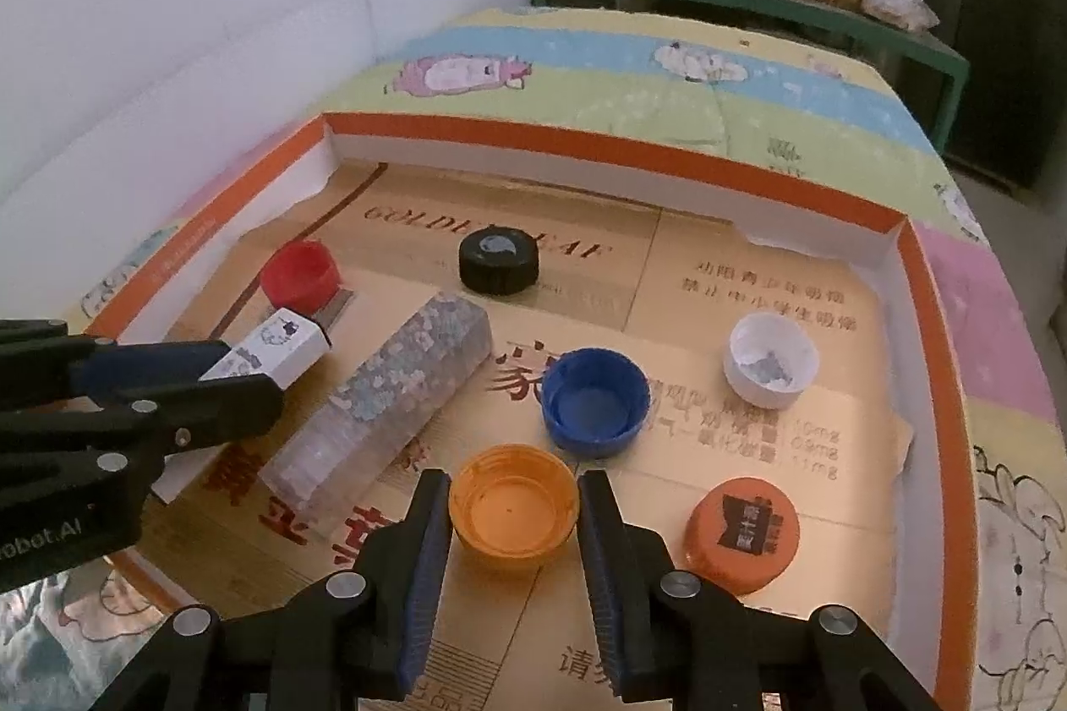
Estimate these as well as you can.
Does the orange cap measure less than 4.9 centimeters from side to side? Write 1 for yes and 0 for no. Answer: 1
